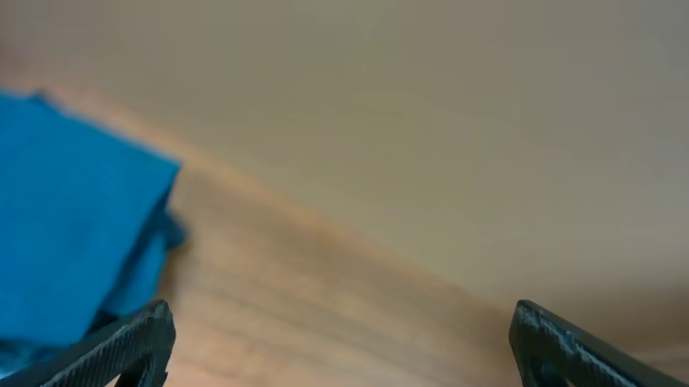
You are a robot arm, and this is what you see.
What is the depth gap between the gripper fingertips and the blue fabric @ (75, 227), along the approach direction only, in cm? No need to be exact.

23 cm.

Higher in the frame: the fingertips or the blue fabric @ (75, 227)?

The blue fabric @ (75, 227).

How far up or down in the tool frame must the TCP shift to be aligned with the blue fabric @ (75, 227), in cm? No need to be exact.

Down: 11 cm.

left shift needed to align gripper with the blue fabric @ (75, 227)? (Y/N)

Y.

